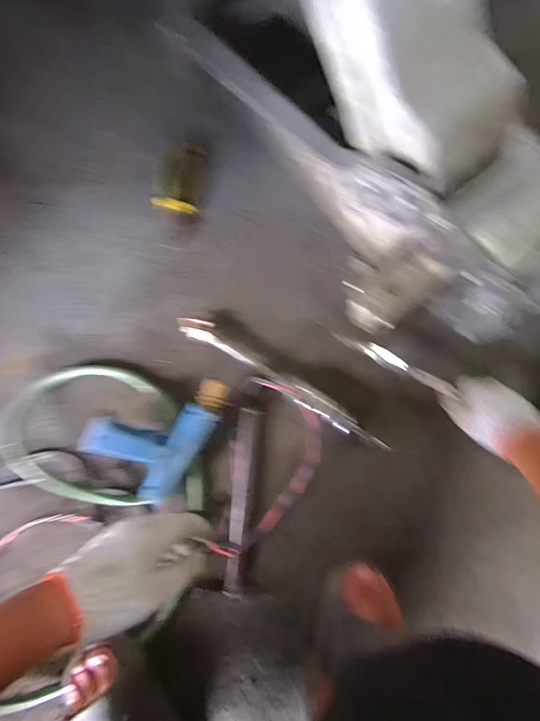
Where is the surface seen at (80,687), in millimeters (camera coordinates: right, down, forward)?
(-263, 453, 467)

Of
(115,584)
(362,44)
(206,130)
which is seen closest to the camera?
(115,584)

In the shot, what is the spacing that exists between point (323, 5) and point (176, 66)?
0.368m

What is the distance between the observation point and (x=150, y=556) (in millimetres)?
310

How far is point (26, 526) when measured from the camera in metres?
0.528

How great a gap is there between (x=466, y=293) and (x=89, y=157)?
67.8 cm

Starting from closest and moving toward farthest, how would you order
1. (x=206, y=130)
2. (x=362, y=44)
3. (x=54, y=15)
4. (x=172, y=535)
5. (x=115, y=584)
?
1. (x=115, y=584)
2. (x=172, y=535)
3. (x=362, y=44)
4. (x=54, y=15)
5. (x=206, y=130)

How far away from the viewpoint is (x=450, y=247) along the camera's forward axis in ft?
1.486

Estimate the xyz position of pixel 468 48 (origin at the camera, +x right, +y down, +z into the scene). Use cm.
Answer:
(23.7, -37.1, 40.1)

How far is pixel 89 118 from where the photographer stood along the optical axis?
0.594 metres

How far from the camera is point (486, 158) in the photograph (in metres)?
0.433

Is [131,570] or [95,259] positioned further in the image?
[95,259]

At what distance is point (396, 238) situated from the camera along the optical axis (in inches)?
20.13

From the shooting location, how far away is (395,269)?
20.91 inches

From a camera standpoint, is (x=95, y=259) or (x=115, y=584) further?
(x=95, y=259)

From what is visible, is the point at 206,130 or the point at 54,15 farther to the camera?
the point at 206,130

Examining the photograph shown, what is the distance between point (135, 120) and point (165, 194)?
185mm

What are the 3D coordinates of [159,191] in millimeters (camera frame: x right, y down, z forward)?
(-195, -296, 591)

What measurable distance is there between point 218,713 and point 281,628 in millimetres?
157

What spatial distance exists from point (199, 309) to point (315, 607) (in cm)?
51.3

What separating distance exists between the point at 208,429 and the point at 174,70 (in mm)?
673

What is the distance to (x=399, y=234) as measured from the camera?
1.649 feet

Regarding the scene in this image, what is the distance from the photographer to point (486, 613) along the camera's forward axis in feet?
1.754
